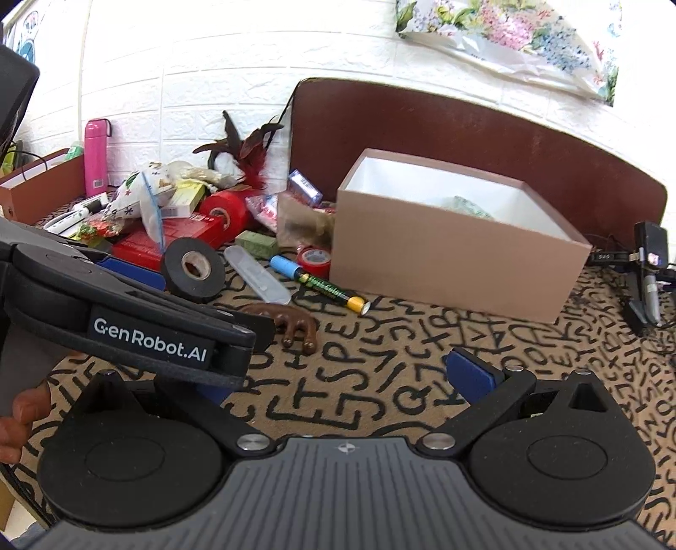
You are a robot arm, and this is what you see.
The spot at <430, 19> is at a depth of 37 cm.
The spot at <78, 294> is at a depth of 5 cm.
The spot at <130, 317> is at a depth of 6 cm.
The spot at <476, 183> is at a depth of 52 cm.
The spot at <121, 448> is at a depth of 4 cm.
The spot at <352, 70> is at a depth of 48 cm.
